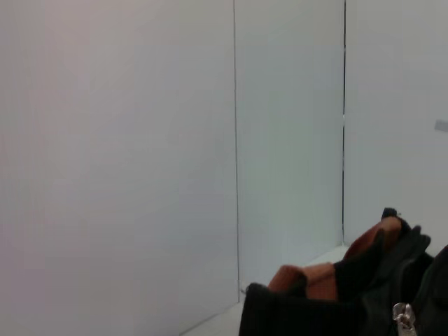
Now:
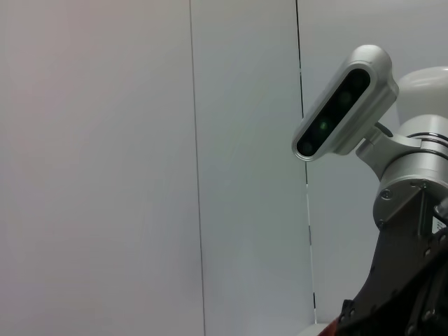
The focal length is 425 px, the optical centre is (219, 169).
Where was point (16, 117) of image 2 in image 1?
[59, 23]
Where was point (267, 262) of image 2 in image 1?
[300, 185]
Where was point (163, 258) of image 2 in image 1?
[200, 174]
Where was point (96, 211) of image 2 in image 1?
[137, 123]
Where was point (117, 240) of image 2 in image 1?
[157, 153]
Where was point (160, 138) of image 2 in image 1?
[199, 52]
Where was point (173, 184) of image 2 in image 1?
[211, 101]
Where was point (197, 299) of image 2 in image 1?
[231, 215]
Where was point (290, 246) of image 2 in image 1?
[323, 170]
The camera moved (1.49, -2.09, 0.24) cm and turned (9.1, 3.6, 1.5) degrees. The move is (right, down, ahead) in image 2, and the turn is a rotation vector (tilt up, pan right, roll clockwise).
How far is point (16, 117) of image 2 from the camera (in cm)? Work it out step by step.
Match in image 1: (59, 23)
Lens distortion: small
Without the rotation = (59, 23) rotated by (-9.1, -3.6, -1.5) degrees = (32, 97)
Shift in y = 97 - 117 = -20 px
Pixels from centre = 97 - 169 = -72 px
Depth = (focal length * move down - pixels from centre * move ahead) / shift = (425 * (-2.09) - (-72) * 0.24) / (-20) = (-888.25 - (-17.28)) / (-20) = -870.97 / (-20) = 43.5 cm
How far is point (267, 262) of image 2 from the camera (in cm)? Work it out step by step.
Match in image 1: (300, 185)
Lens distortion: small
Without the rotation = (300, 185) rotated by (-9.1, -3.6, -1.5) degrees = (275, 251)
Shift in y = 251 - 262 = -11 px
Pixels from centre = 251 - 169 = 82 px
Depth = (focal length * move down - pixels from centre * move ahead) / shift = (425 * (-2.09) - 82 * 0.24) / (-11) = (-888.25 - 19.68) / (-11) = -907.93 / (-11) = 82.5 cm
